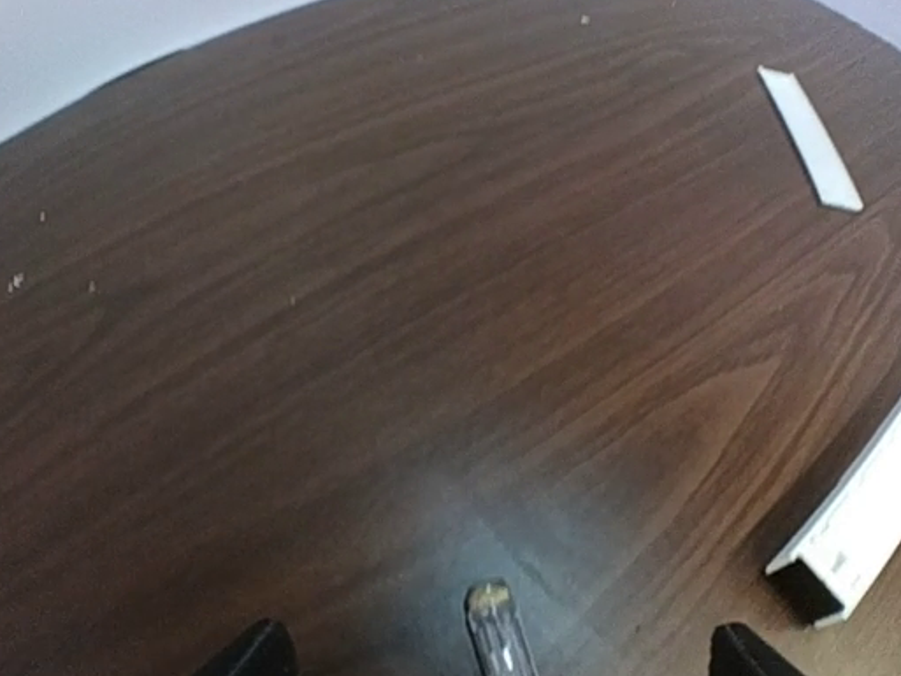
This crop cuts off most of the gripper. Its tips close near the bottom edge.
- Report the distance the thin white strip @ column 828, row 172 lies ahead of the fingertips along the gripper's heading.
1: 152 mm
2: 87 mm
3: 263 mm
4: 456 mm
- 3: 263 mm
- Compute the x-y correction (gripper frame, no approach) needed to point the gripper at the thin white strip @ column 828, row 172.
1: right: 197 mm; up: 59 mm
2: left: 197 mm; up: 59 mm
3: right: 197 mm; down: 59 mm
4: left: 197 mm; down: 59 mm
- 1: right: 197 mm; up: 59 mm
